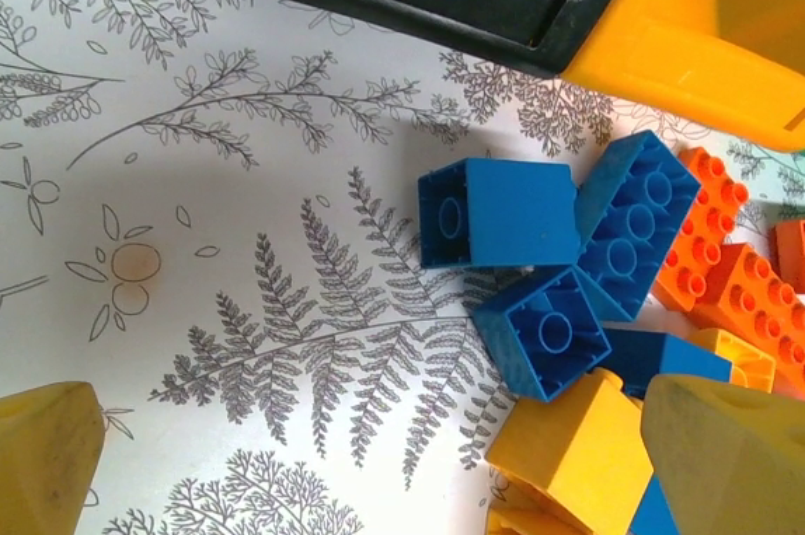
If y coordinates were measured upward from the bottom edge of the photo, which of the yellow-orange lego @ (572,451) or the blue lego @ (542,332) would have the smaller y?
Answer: the yellow-orange lego
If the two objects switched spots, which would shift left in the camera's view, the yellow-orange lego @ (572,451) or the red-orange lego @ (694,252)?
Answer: the red-orange lego
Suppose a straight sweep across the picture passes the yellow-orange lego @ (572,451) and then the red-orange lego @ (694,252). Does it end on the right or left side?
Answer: right
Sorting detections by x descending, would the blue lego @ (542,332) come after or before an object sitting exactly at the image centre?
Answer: before
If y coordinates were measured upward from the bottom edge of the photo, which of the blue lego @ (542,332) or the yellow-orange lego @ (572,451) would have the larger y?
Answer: the blue lego
